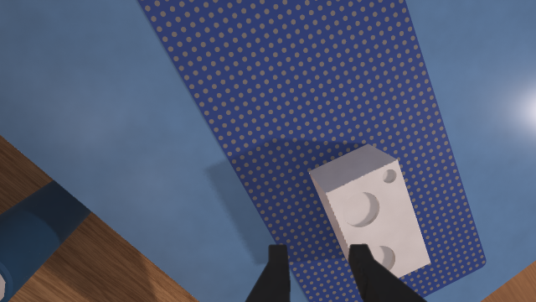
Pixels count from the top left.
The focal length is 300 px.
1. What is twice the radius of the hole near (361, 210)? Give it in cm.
4.2
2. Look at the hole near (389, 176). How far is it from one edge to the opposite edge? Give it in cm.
1.6
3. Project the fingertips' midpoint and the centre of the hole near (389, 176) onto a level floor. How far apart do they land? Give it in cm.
14.7
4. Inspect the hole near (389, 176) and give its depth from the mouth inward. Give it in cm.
0.5
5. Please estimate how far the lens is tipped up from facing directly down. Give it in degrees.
17
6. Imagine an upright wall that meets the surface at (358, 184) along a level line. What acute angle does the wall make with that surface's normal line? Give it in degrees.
1
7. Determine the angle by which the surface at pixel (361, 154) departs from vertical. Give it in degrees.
0
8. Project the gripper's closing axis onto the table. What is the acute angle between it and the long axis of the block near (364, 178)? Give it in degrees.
66
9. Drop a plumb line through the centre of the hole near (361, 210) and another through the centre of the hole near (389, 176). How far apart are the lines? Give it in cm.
4.7
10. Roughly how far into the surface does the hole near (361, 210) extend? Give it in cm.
0.5
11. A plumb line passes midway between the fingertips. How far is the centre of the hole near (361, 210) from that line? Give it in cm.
14.0
